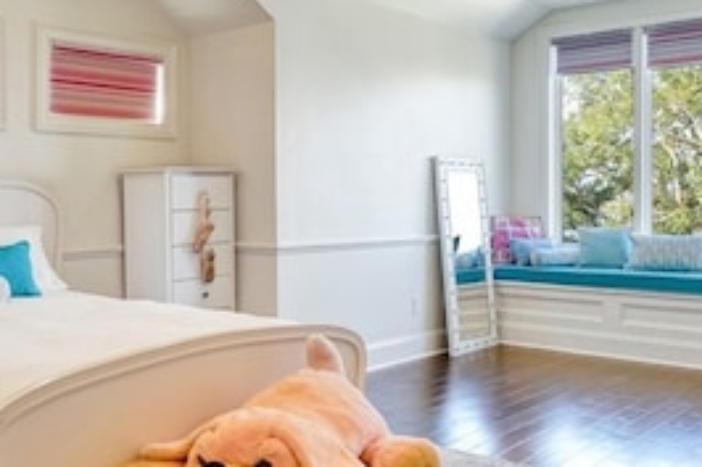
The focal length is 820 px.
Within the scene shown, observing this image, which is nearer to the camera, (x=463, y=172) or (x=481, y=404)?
(x=481, y=404)

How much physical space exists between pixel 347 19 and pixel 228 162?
128 centimetres

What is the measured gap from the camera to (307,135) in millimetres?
5264

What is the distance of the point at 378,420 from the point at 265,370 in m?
0.47

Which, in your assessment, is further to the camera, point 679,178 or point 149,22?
point 679,178

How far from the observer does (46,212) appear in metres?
4.52

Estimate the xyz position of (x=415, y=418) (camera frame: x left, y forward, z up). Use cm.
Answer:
(-32, 454, -99)

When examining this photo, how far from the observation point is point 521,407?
189 inches

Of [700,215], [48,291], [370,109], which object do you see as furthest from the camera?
[700,215]

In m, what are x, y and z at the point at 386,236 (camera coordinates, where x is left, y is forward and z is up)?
(-0.23, 5.93, -0.01)

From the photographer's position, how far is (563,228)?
295 inches

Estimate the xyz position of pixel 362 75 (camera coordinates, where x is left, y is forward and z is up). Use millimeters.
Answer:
(-59, 5732, 1108)

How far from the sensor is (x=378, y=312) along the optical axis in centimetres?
586

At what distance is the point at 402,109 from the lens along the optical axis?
241 inches

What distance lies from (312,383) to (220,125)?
123 inches

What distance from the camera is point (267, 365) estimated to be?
285cm

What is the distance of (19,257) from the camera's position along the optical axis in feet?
12.6

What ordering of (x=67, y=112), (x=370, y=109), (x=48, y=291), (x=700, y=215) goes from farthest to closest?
(x=700, y=215)
(x=370, y=109)
(x=67, y=112)
(x=48, y=291)

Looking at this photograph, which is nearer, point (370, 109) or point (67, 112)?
point (67, 112)

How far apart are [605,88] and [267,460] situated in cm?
593

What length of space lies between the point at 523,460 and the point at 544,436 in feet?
1.41

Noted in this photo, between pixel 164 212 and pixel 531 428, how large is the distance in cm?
234

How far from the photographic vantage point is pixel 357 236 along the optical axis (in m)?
5.69
